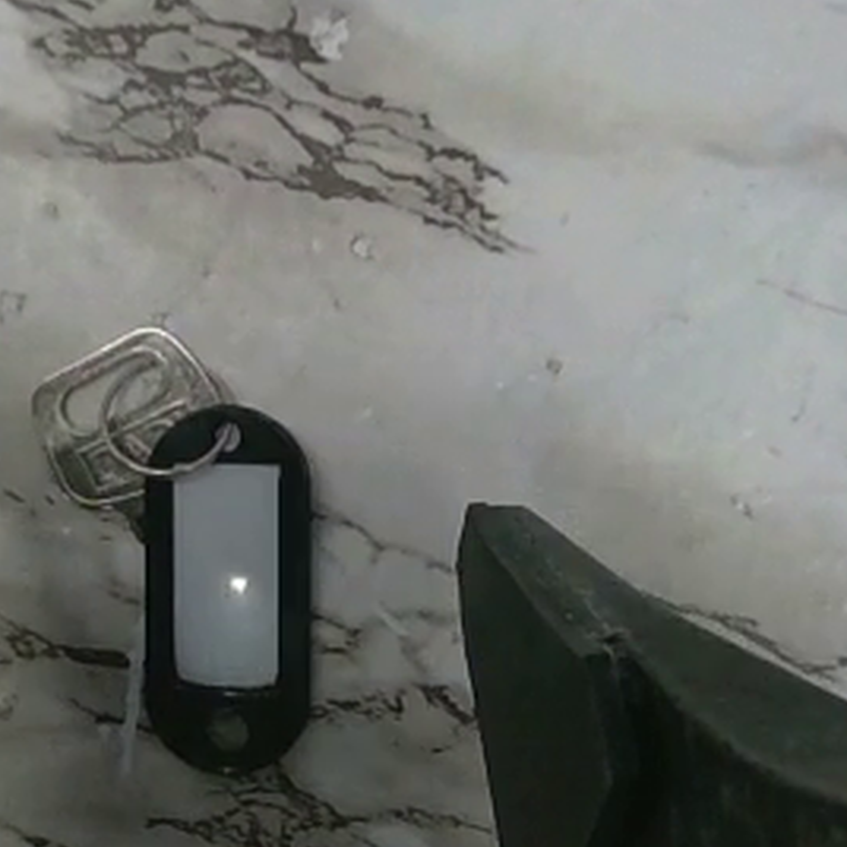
the black key tag how wide
(in centimeters) Tell me briefly.
Answer:
The black key tag: about 2.2 cm.
Depth to the black key tag, please. (in centimeters) Tell me briefly.
Answer:
Maybe 16.6 cm.
Please, the length of the black key tag (centimeters)? Answer in a sentence.
Answer:
I make the black key tag about 4.9 cm.
